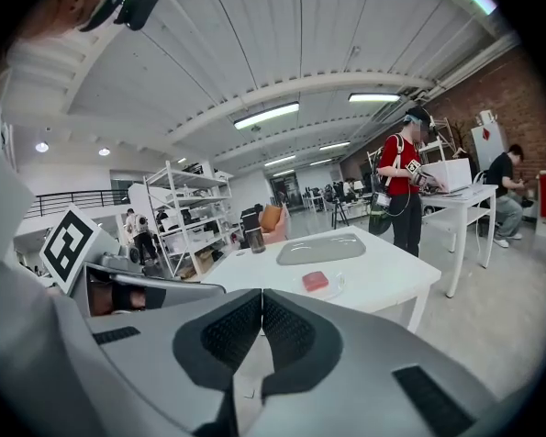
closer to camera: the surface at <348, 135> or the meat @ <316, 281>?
the meat @ <316, 281>
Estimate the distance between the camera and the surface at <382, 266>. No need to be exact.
35 cm
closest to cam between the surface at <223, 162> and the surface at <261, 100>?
the surface at <261, 100>
